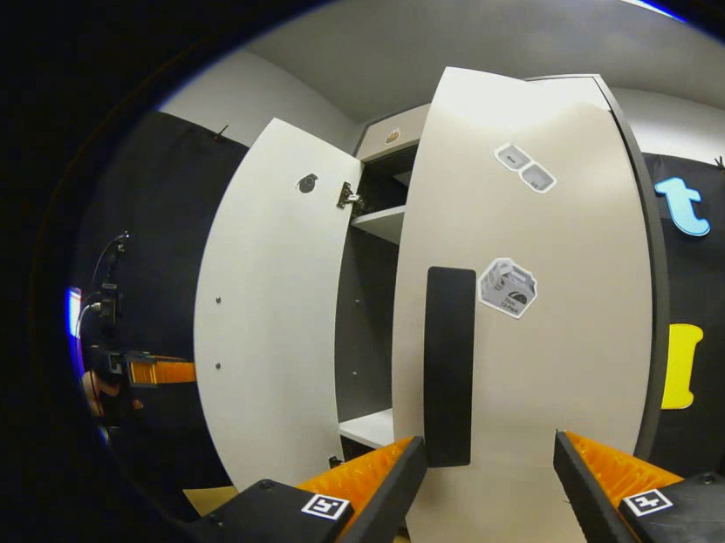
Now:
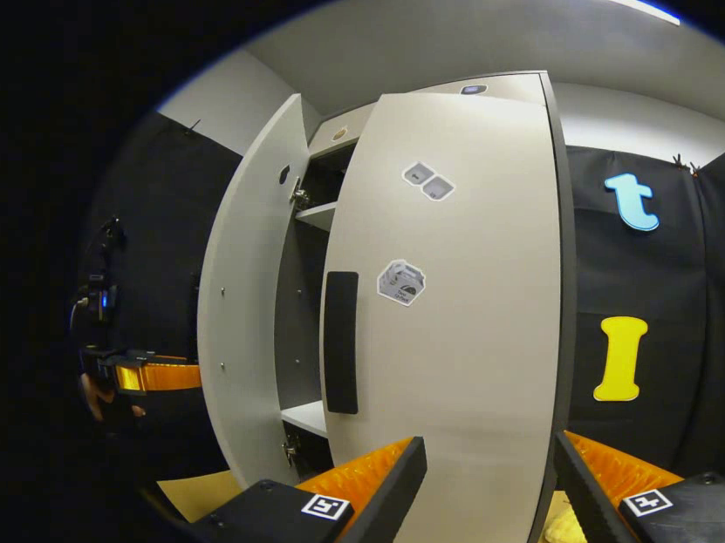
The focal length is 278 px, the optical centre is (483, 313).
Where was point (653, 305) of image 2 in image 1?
[708, 311]
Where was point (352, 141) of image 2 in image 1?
[409, 143]
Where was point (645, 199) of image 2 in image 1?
[694, 203]
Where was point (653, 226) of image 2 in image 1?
[704, 230]
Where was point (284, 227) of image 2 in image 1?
[343, 234]
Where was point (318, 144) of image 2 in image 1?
[368, 147]
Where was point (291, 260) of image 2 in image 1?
[350, 268]
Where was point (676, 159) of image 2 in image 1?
[718, 161]
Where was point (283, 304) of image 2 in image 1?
[342, 314]
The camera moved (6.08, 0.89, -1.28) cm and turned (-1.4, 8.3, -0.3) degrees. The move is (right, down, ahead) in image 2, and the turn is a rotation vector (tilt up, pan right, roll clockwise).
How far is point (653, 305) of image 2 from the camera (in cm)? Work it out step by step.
Same point in image 1: (708, 311)
Lens distortion: too large to triangulate
Estimated depth ≈ 81.3 cm
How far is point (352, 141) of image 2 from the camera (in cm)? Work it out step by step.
Same point in image 1: (409, 143)
Lens distortion: too large to triangulate
Estimated depth ≈ 39.9 cm
